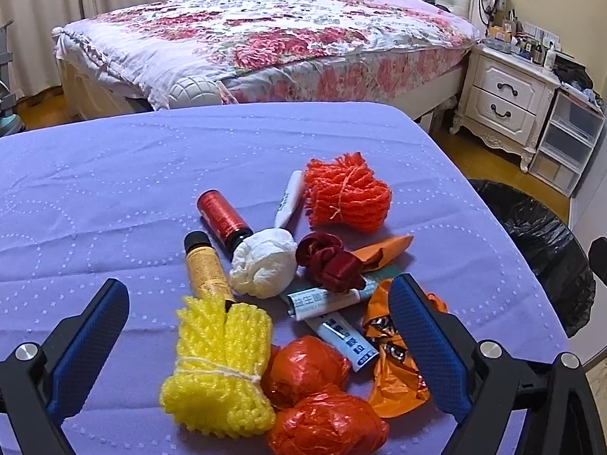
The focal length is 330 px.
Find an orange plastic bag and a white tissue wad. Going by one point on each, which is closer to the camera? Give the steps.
Orange plastic bag: pixel (331, 426), depth ≈ 10.7 cm
White tissue wad: pixel (263, 270), depth ≈ 18.8 cm
Compare the depths: 10.7 < 18.8
Closer: orange plastic bag
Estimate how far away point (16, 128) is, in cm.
168.7
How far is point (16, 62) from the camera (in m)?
1.925
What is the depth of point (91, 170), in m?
0.328
